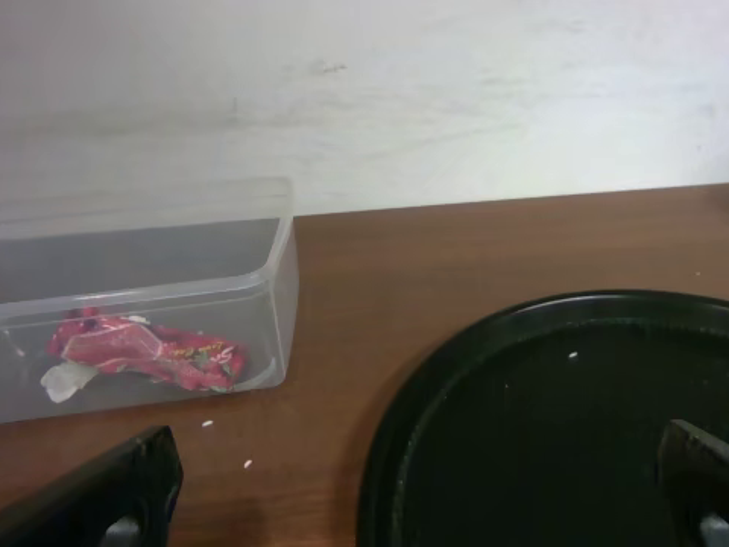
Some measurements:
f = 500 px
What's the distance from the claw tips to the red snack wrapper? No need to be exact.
Estimated at 283 millimetres.
